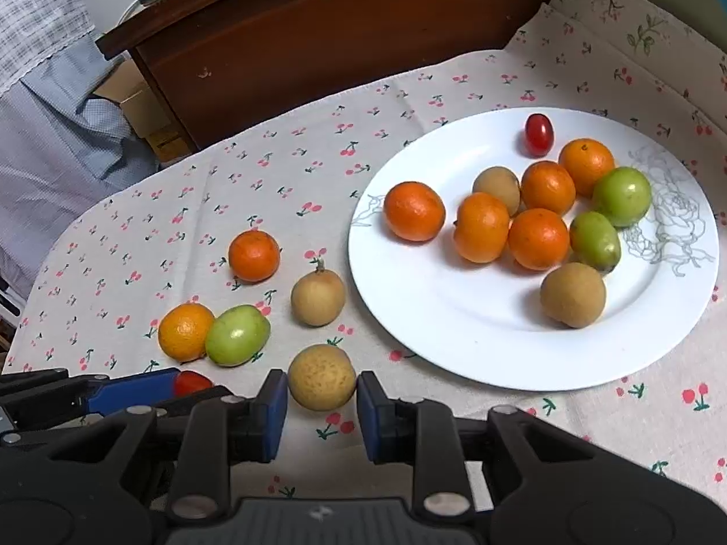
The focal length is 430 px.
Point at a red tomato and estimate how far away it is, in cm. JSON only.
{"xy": [538, 130], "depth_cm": 23.1}
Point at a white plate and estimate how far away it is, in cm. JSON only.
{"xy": [474, 320], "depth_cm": 18.3}
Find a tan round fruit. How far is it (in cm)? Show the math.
Pixel: (320, 374)
Opposite edges: (310, 346), (331, 409)
Size in pixels = sqrt((331 - 310)^2 + (409 - 346)^2) = 66 px
Actual size ≈ 2.4 cm
Distance = focal length * actual size / size in pixels = 430 * 2.4 / 66 = 15.6 cm
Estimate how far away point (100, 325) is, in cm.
30.4
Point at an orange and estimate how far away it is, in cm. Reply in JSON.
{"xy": [586, 158], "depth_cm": 19.1}
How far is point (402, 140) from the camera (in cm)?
30.9
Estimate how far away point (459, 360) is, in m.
0.168
